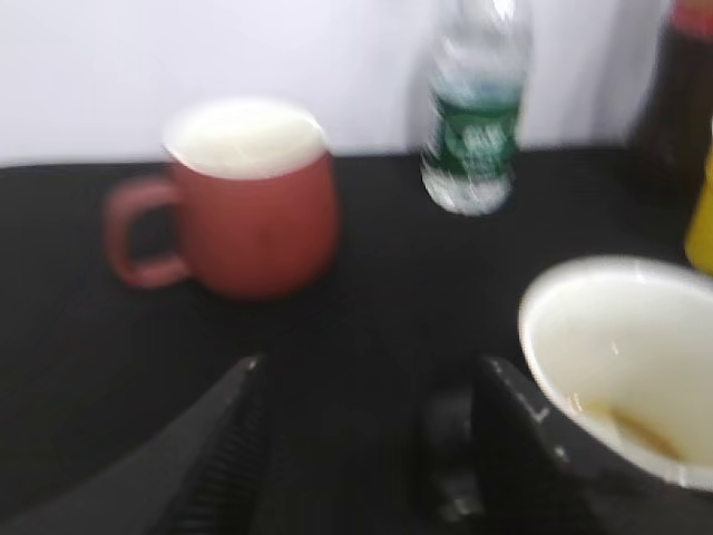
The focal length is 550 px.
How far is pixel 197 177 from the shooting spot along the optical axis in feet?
0.818

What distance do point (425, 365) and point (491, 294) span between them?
6.2 cm

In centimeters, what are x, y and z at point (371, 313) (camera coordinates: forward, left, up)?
(26.9, -0.7, -3.2)

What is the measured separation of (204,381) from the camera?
0.775ft

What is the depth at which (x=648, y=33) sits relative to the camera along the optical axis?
404mm

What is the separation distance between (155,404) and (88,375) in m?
0.037

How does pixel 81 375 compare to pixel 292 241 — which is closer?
pixel 81 375

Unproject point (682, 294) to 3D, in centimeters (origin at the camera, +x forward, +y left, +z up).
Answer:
(19.6, -11.5, -1.6)

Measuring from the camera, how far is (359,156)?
0.399m

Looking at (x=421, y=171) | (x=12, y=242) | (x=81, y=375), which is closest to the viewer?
(x=81, y=375)

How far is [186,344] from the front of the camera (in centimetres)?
25.3

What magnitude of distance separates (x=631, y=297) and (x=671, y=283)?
0.014m

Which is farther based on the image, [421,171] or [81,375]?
[421,171]

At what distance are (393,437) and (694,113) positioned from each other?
28.5 centimetres

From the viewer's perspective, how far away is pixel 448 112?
0.330 meters

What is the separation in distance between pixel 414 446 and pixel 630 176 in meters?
0.263

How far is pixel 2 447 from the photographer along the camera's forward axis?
21.1 centimetres

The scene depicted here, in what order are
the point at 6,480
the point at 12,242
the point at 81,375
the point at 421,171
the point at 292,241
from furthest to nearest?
the point at 421,171
the point at 12,242
the point at 292,241
the point at 81,375
the point at 6,480

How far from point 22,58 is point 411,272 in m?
0.303

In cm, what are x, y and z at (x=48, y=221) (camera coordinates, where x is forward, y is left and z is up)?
(33.2, 18.5, 1.7)

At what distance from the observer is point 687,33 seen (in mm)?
331

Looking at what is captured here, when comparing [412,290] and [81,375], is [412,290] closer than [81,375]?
No

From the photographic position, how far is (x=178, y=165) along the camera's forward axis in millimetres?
252
